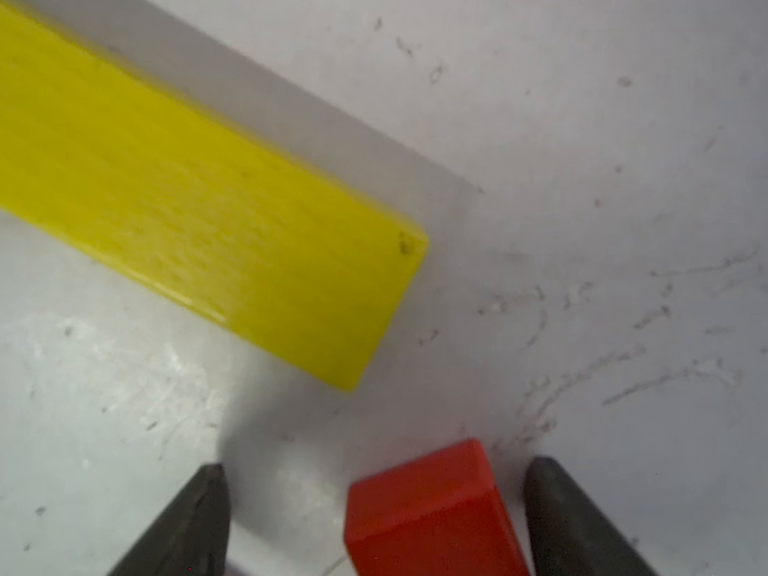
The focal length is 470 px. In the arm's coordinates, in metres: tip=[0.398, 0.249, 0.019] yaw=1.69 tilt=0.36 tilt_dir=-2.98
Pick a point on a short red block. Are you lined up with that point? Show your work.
Short red block: at (434, 535)
Spot straight below the gripper: (374, 489)
Error right in the image ≈ 0.011 m
Error up in the image ≈ -0.001 m
Image right, in the arm's axes = (cos(yaw), sin(yaw)) = (cos(1.69), sin(1.69)) = (-0.119, 0.993)
Image up, in the arm's axes = (-sin(yaw), cos(yaw)) = (-0.993, -0.119)
Move = error right × image right + error up × image up = 0.011 × (-0.119, 0.993) + (-0.001) × (-0.993, -0.119) = (0.000, 0.011) m
New position = tip + move = (0.398, 0.249) + (0.000, 0.011) = (0.398, 0.260) m
Length of the move = √(0.000² + 0.011²) = 0.011 m
Lined up (within 0.02 m)? 0.011 < 0.02, so yes
